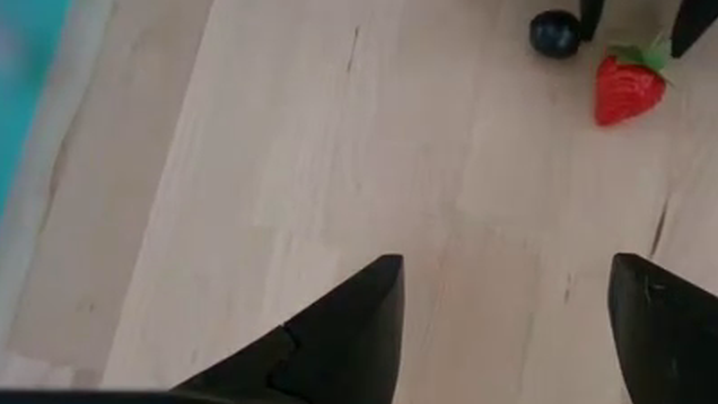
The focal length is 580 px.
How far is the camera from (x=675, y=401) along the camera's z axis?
0.068 meters

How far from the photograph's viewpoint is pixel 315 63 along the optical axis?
0.289 m

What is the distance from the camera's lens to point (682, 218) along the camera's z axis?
264 millimetres

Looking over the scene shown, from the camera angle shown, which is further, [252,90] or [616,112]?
[252,90]

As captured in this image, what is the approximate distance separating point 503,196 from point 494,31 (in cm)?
8.3

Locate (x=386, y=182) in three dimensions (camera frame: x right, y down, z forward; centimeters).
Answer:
(1.4, -0.9, 28.0)

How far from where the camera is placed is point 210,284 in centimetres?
28.3

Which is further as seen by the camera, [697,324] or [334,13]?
[334,13]

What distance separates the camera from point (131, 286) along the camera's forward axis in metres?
0.287

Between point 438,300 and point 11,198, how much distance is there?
0.207 meters

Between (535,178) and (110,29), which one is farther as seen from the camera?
(110,29)

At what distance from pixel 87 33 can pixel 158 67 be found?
0.130ft

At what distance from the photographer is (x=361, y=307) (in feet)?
0.266

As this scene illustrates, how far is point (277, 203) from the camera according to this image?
28.4 centimetres

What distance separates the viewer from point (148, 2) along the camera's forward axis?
300mm

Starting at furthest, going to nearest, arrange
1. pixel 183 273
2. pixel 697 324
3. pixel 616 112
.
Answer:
pixel 183 273 > pixel 616 112 > pixel 697 324

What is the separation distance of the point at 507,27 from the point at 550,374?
0.169 meters

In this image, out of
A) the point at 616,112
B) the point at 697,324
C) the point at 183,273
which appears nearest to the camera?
the point at 697,324

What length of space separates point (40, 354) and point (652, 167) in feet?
0.985

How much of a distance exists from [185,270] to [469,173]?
0.141 meters

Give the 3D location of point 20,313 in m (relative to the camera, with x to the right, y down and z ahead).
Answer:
(-0.154, 0.051, 0.291)

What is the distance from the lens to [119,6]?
301 millimetres

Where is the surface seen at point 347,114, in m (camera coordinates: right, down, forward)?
(-0.005, -0.043, 0.285)
